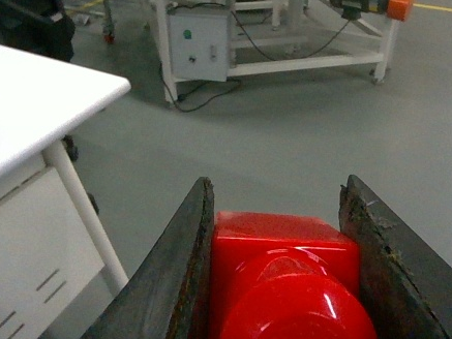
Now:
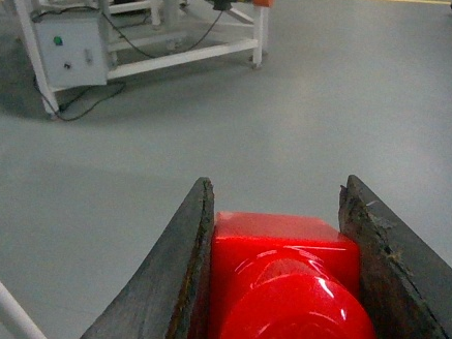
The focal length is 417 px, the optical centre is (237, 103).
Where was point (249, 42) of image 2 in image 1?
[374, 56]
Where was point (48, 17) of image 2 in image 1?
[181, 10]
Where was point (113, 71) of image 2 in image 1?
[233, 69]
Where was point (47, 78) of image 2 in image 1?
[171, 68]
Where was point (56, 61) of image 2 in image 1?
[183, 53]
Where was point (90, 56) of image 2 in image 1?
[215, 52]
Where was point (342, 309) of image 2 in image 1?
on the gripper
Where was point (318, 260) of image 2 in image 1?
on the gripper
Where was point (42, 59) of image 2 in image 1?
[171, 50]
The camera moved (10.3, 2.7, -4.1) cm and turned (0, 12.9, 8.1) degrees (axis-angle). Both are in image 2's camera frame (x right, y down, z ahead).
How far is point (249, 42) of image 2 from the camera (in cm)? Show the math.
In image 1: (374, 56)
Lens distortion: small
Corrected for the turn = (374, 56) rotated by (0, -12.9, -8.1) degrees = (268, 47)
Shift in x = 268 − 249 = 19 px
Pixels from centre = 268 − 237 = 31 px
Depth = (focal length × move right − pixels from centre × move ahead) / shift = (417 × 10.3 − 31 × (-4.1)) / 19 = (4295.1 − (-127.1)) / 19 = 4422.2 / 19 = 232.7 cm
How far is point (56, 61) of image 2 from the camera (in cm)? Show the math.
In image 1: (183, 53)
Lens distortion: small
Corrected for the turn = (183, 53) rotated by (0, -12.9, -8.1) degrees = (76, 66)
Shift in x = 76 − 56 = 20 px
Pixels from centre = 76 − 237 = -161 px
Depth = (focal length × move right − pixels from centre × move ahead) / shift = (417 × 10.3 − (-161) × (-4.1)) / 20 = (4295.1 − 660.1) / 20 = 3635 / 20 = 181.8 cm
